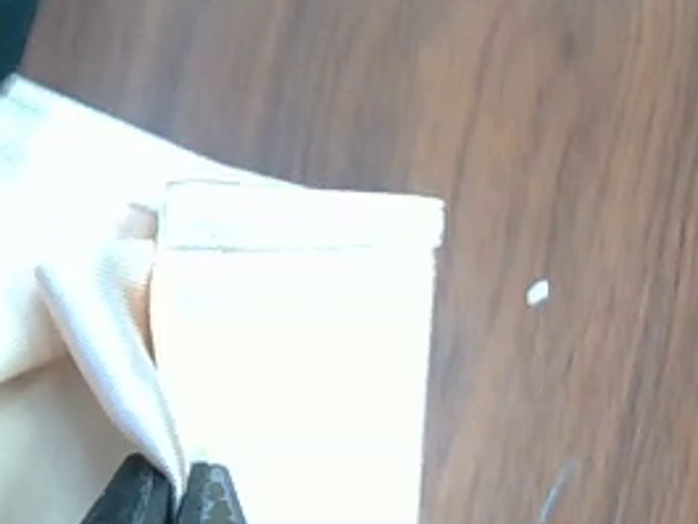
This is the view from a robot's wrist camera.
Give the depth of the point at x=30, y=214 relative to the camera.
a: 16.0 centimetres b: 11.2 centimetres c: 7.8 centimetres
a: 16.0 centimetres
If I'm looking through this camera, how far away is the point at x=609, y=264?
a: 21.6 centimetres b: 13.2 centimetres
a: 21.6 centimetres
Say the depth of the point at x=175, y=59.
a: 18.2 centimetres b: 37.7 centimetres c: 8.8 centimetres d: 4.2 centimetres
a: 18.2 centimetres
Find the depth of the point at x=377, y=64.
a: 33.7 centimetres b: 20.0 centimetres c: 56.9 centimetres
b: 20.0 centimetres
